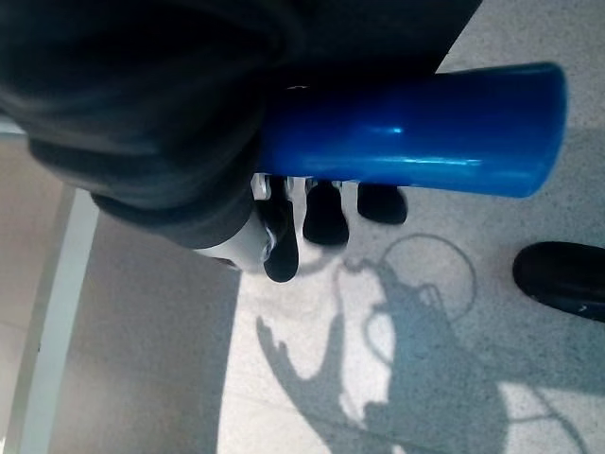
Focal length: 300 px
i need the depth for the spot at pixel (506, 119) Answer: 7 cm
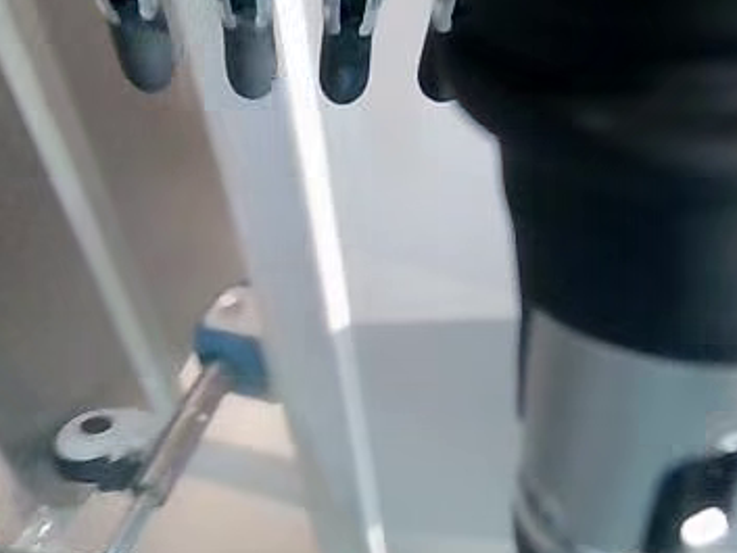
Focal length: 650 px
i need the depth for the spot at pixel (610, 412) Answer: 8 cm
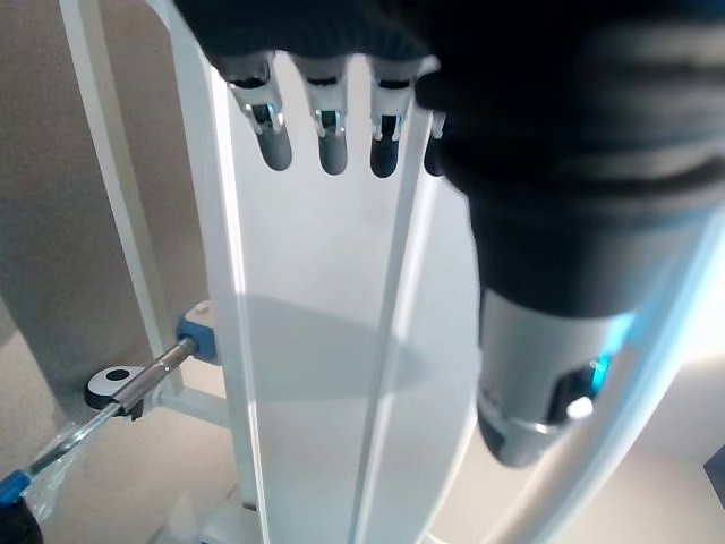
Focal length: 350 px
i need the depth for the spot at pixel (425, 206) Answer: 21 cm
